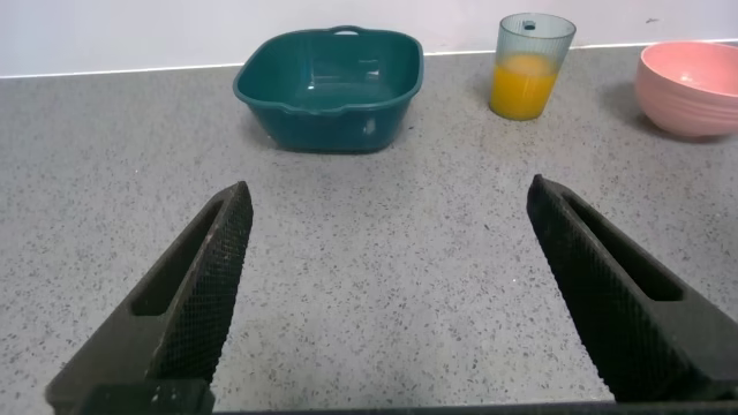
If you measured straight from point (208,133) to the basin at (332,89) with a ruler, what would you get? It's about 7.3 in.
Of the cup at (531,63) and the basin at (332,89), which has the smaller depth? The cup is nearer.
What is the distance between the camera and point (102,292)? 12.5 in or so.
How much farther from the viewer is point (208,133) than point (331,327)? It's 8.1 in farther away.
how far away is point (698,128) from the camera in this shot Depth: 16.2 in.
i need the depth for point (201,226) 3.8 in, roughly.
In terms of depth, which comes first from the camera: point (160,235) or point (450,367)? Point (450,367) is closer.
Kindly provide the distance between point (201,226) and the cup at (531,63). Around 17.3 in, point to point.
